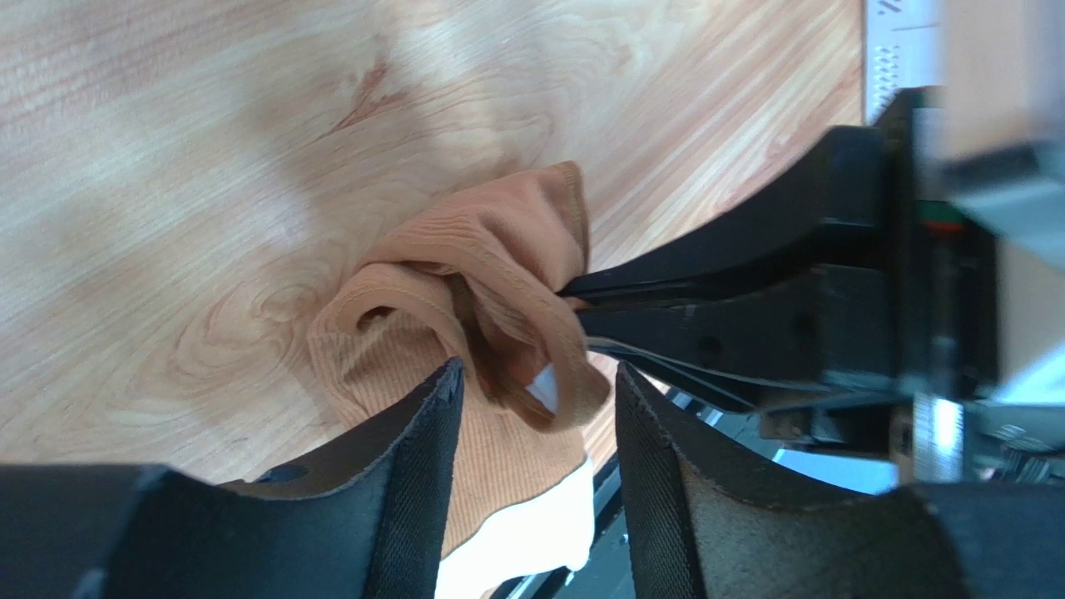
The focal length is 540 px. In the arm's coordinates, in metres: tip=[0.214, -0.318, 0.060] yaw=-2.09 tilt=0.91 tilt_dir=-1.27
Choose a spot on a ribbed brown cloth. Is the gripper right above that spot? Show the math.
Ribbed brown cloth: at (445, 296)
Going straight down, the gripper lands at: (537, 373)
Offset right in the image ≈ -0.019 m
Offset up in the image ≈ 0.023 m
Image right, in the arm's axes = (cos(yaw), sin(yaw)) = (cos(-2.09), sin(-2.09)) = (-0.496, -0.868)
Image up, in the arm's axes = (-sin(yaw), cos(yaw)) = (0.868, -0.496)
Move = offset right * image right + offset up * image up = -0.019 * (-0.496, -0.868) + 0.023 * (0.868, -0.496) = (0.029, 0.005) m
Target = tip + move = (0.214, -0.318) + (0.029, 0.005) = (0.243, -0.313) m
Distance to move = sqrt(0.029^2 + 0.005^2) = 0.029 m
Lined up (within 0.02 m)? 0.029 >= 0.02, so no
